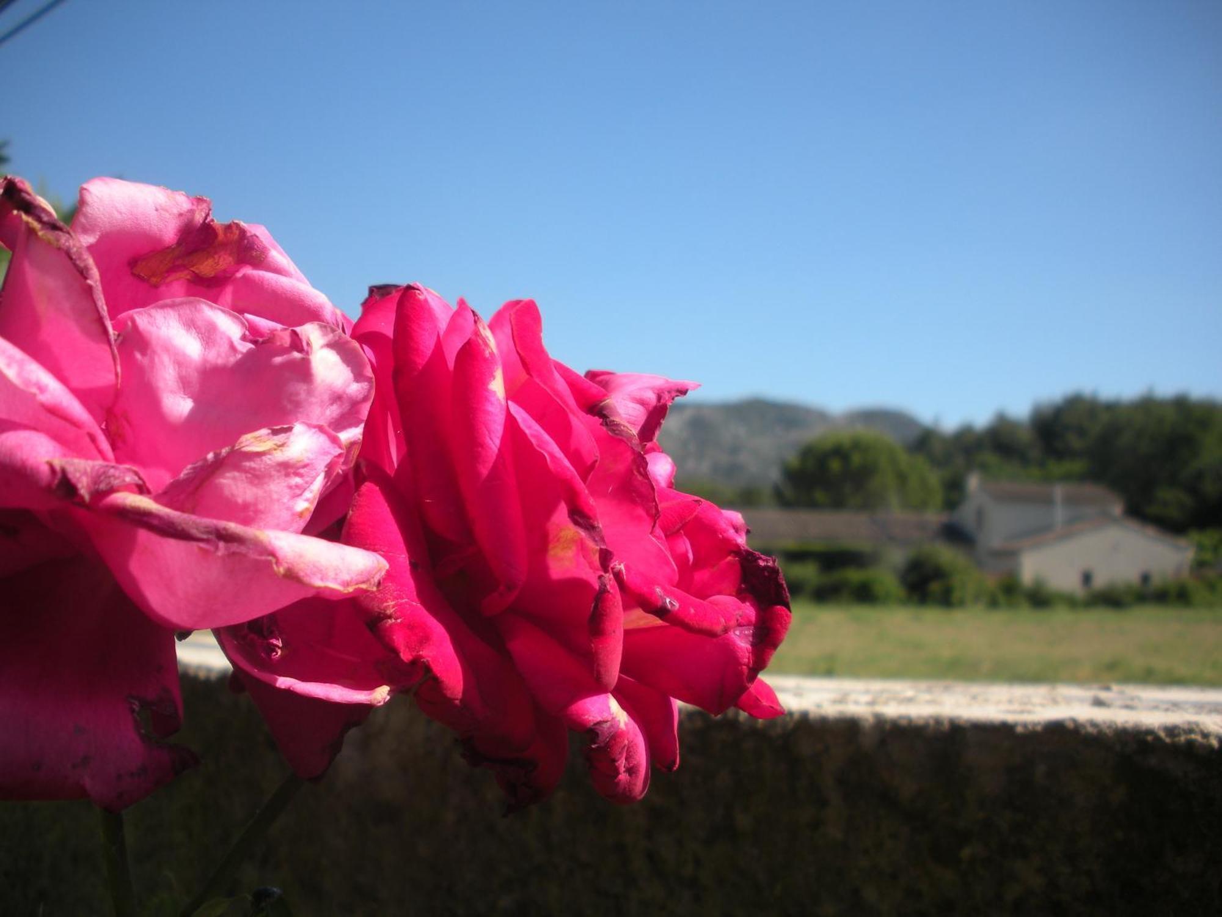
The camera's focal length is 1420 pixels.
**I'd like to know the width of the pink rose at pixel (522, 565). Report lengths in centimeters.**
10 centimeters

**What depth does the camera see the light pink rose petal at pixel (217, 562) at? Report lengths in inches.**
10 inches

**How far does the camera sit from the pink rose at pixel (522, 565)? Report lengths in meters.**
0.26 meters

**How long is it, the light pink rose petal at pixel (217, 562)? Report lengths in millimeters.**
56 millimeters

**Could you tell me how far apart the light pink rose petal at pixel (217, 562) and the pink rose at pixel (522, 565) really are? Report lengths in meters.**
0.06 meters

